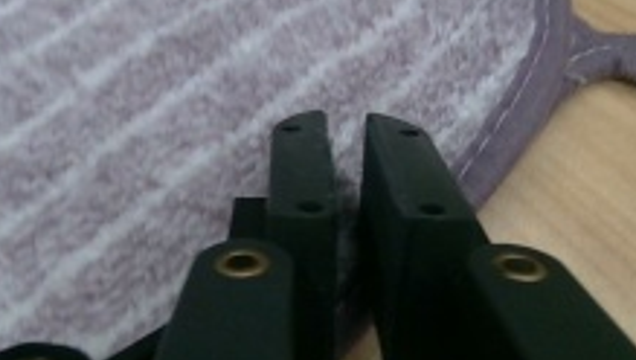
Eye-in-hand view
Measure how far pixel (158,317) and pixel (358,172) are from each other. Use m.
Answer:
Around 0.04 m.
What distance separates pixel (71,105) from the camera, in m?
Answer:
That's 0.12 m.
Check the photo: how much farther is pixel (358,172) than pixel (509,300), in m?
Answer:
My estimate is 0.05 m.
